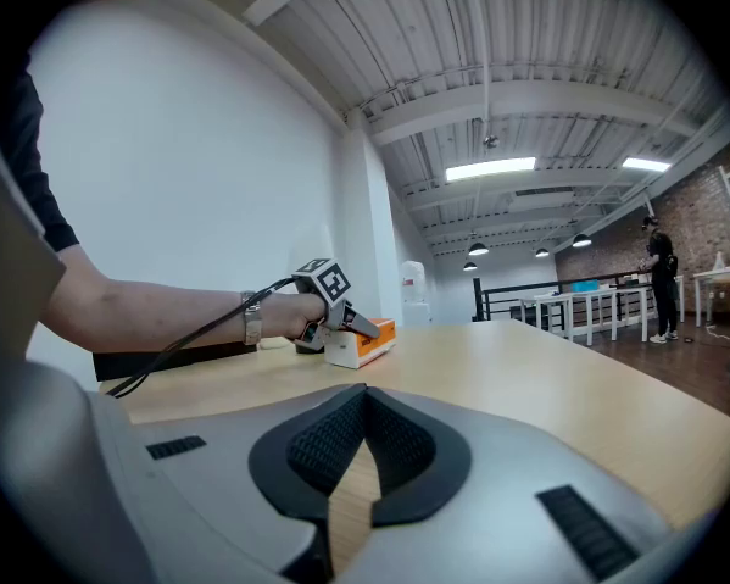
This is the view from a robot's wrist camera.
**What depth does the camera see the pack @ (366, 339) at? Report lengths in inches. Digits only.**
13.7

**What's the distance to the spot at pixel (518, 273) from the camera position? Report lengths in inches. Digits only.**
157.2

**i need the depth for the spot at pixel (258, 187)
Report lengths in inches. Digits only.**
30.9

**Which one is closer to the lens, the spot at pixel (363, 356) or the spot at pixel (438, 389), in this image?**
spot at pixel (438, 389)

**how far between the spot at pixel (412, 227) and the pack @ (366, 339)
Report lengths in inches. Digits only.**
152.4

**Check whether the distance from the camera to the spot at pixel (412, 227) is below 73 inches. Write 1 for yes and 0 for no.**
0

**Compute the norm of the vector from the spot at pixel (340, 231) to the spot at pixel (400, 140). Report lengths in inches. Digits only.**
66.8

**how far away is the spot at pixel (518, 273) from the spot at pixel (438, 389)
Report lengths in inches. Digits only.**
217.5

